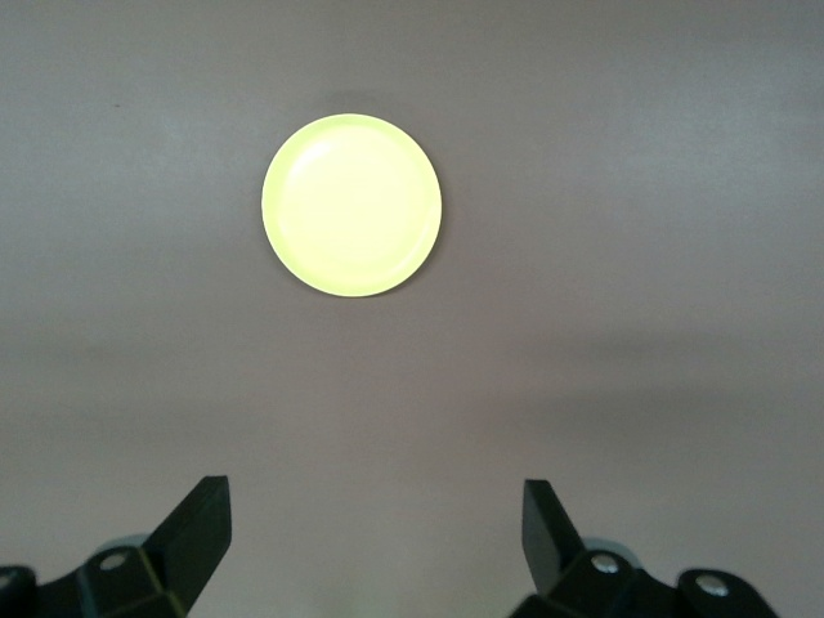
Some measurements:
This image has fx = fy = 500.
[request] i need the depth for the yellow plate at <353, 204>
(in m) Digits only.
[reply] 0.520
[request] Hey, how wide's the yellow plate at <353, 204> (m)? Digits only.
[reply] 0.186
